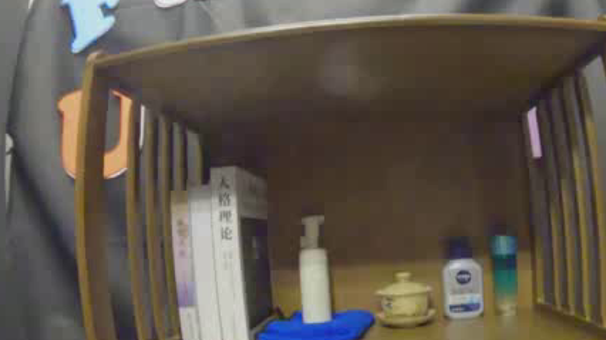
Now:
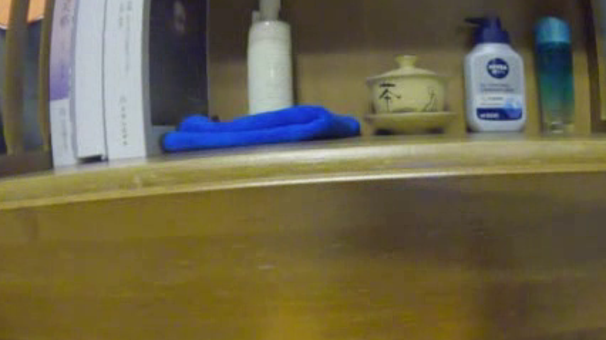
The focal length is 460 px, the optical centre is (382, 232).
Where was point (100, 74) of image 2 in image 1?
[215, 296]
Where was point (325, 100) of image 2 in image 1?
[351, 301]
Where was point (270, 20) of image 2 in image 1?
[314, 248]
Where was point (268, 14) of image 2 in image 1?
[311, 242]
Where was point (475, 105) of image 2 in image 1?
[448, 304]
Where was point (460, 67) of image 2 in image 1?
[438, 277]
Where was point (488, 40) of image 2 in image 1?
[458, 256]
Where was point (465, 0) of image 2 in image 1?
[444, 223]
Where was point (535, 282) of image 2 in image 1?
out of view
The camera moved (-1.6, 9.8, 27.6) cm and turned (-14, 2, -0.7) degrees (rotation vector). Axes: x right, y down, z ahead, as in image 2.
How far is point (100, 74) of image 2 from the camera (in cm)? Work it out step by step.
Match in image 1: (215, 296)
Lens distortion: too large to triangulate
Depth by eye ~ 28.9 cm
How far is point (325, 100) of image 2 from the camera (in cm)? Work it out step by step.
Match in image 1: (351, 301)
Lens distortion: too large to triangulate
Depth by eye ~ 45.6 cm
